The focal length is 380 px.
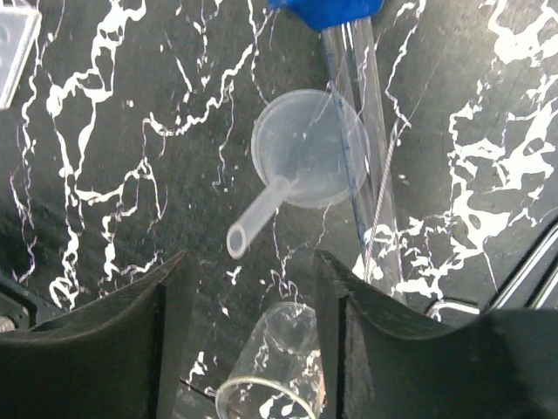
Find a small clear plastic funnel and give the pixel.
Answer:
(308, 161)

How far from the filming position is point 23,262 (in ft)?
1.042

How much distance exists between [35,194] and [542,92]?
0.320 metres

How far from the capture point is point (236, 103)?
0.667 feet

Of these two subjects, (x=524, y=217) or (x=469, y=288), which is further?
(x=469, y=288)

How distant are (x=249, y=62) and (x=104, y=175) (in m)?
0.129

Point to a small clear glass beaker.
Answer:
[273,367]

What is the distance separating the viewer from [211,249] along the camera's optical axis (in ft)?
0.819

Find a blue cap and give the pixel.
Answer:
(336, 10)

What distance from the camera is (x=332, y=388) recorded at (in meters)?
0.094

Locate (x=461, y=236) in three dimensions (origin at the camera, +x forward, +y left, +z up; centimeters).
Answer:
(19.7, -9.5, -1.4)

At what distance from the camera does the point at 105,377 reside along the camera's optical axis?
62 mm

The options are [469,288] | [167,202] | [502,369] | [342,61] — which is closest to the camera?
[502,369]

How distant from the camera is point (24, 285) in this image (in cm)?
33.2

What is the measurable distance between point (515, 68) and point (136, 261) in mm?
255

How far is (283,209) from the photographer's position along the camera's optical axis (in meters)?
0.222

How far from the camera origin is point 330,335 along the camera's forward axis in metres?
0.099

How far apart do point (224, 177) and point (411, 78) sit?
114 mm

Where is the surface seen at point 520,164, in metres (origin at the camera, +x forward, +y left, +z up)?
(0.175, -0.112, 0.021)

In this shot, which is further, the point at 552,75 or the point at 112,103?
the point at 112,103
